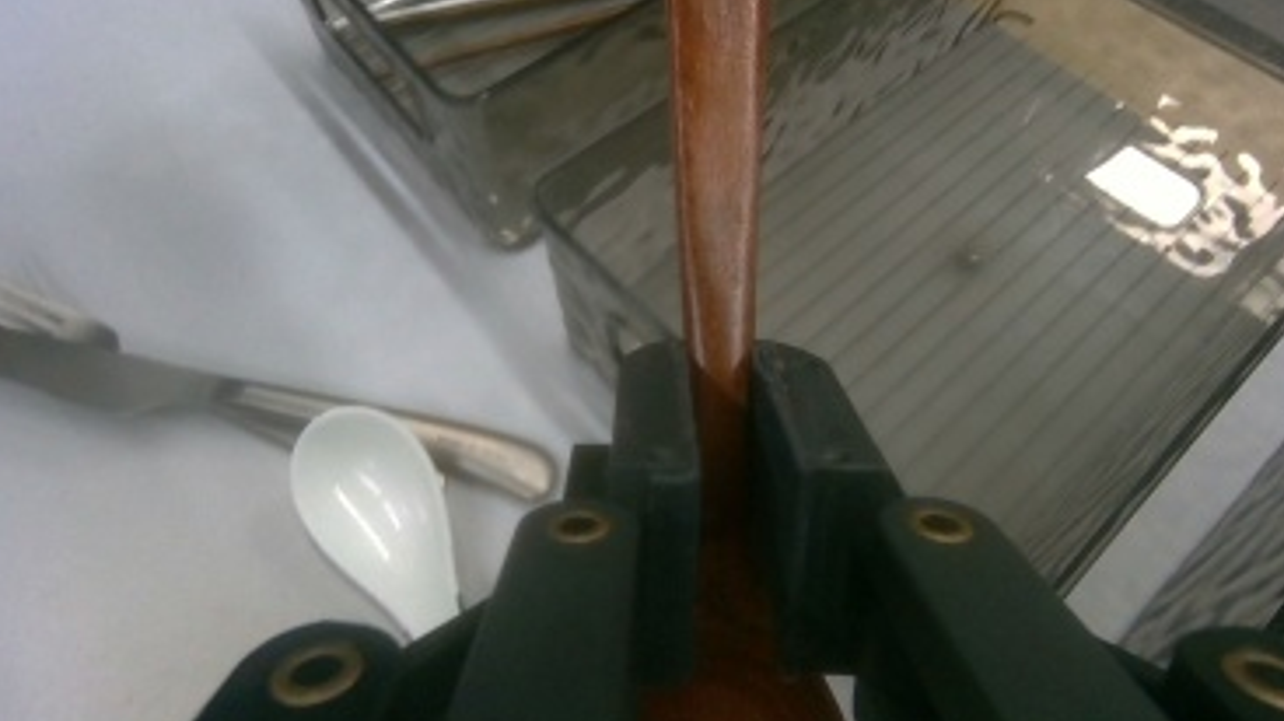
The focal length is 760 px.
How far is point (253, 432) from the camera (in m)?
0.251
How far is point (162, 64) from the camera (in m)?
0.334
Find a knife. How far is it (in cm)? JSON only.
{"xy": [124, 383], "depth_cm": 24.4}
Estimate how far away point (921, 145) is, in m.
0.300
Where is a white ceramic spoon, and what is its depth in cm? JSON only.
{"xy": [365, 477], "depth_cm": 22.7}
